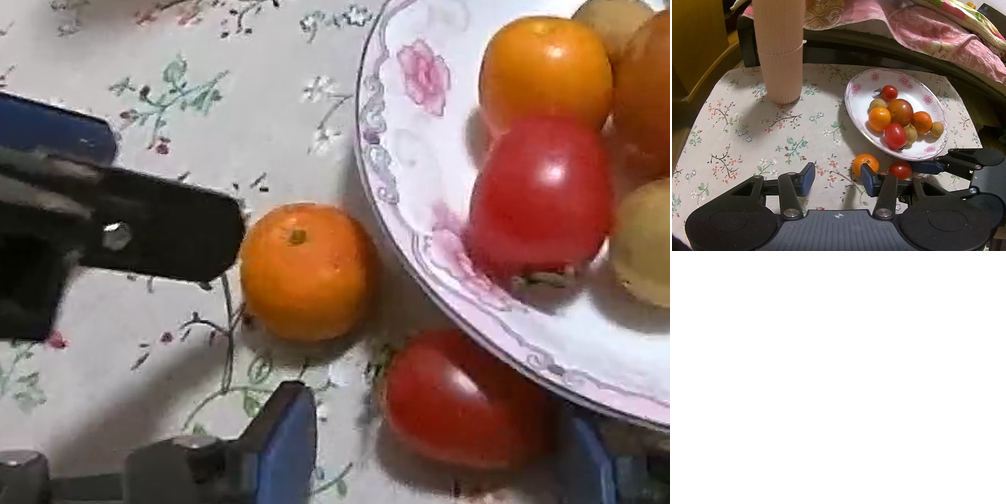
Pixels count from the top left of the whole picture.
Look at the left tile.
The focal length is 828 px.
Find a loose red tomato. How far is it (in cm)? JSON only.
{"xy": [463, 402], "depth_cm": 15.1}
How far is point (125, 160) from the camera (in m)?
0.24
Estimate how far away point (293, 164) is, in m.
0.23
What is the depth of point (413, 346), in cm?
15.9
